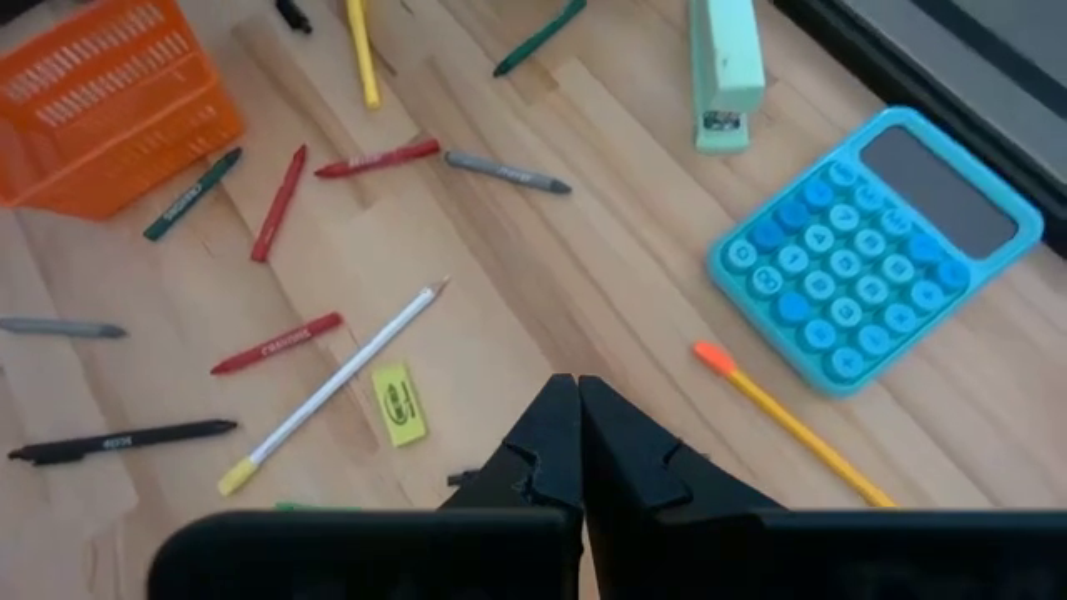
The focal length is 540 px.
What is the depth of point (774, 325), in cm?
29.8
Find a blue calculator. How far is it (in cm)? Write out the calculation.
Position in the image: (894, 227)
Edges: (764, 336), (975, 160)
Span in pixels = sqrt((975 - 764)^2 + (336 - 160)^2) = 275 px
Actual span: about 15.8 cm
Depth = focal length * actual span / span in pixels = 540 * 15.8 / 275 = 31.0 cm
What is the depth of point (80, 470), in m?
0.333
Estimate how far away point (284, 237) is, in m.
0.363
